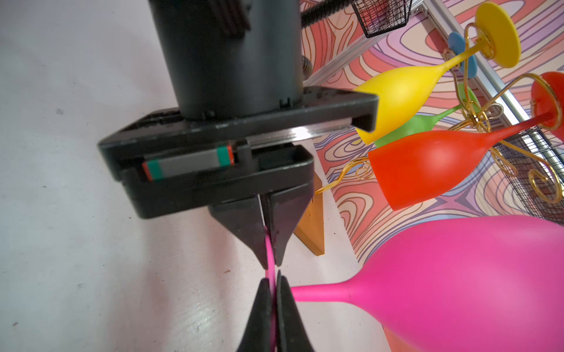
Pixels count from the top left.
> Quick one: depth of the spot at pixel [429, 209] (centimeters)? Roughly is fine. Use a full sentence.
The depth of the spot at pixel [429, 209] is 55cm.
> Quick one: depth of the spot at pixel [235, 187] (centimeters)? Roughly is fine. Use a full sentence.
The depth of the spot at pixel [235, 187] is 7cm.
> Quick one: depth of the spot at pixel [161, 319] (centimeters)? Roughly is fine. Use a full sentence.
The depth of the spot at pixel [161, 319] is 17cm.
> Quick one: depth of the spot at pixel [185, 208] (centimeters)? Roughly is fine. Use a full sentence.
The depth of the spot at pixel [185, 208] is 7cm.
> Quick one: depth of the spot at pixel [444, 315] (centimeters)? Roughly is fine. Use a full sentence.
The depth of the spot at pixel [444, 315] is 11cm.
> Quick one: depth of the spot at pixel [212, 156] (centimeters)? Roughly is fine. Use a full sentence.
The depth of the spot at pixel [212, 156] is 7cm.
